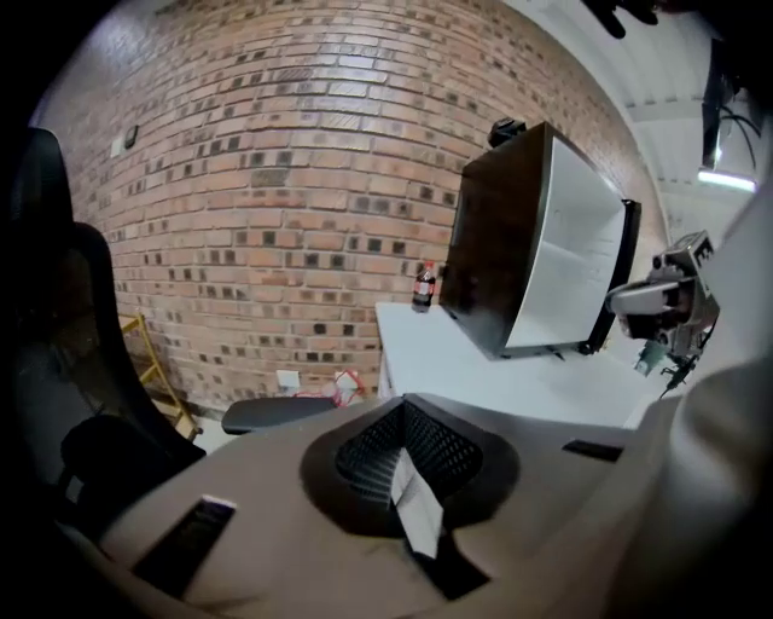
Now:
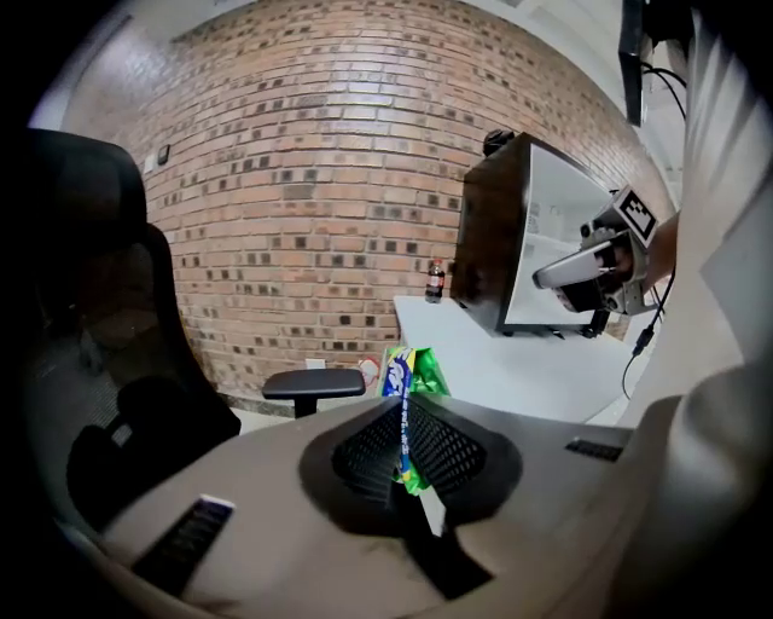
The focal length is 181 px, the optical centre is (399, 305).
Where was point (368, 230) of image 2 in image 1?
[349, 225]
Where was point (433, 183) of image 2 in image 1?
[427, 173]
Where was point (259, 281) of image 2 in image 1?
[222, 282]
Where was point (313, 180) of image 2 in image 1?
[287, 164]
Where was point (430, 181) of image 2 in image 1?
[424, 172]
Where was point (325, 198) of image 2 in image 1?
[300, 186]
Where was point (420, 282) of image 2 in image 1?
[407, 287]
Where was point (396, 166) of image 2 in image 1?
[386, 151]
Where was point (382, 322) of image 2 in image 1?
[362, 331]
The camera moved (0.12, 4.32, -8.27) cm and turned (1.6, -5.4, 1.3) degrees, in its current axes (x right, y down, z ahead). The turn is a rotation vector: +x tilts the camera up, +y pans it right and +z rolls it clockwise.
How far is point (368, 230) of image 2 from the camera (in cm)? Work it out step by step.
Match in image 1: (349, 225)
Lens distortion: small
With the camera's turn undone = (349, 225) rotated by (-1.6, 5.4, -1.3) degrees = (366, 234)
Shift in y = 234 - 230 = 4 px, too small to triangulate
Depth by eye ~ 60.0 cm
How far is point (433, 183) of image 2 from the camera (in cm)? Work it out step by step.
Match in image 1: (427, 173)
Lens distortion: too large to triangulate
Depth by eye ~ 56.7 cm
